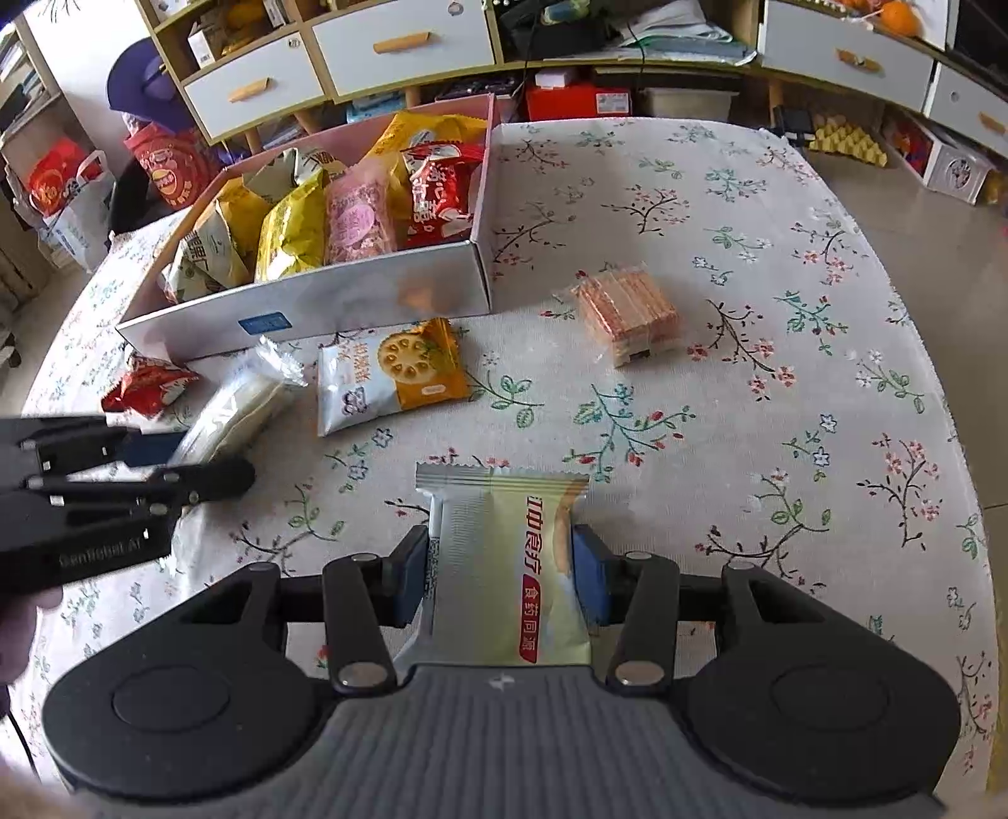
Question: Sorting detections by x descending, would the floral cloth at (792, 439) come after or before an object sitting exactly at the image centre?
A) before B) after
Answer: A

Question: Panning which way, left or right, would carry the floral cloth at (792, 439) out of view before it ever reaches the centre?
A) right B) left
Answer: B

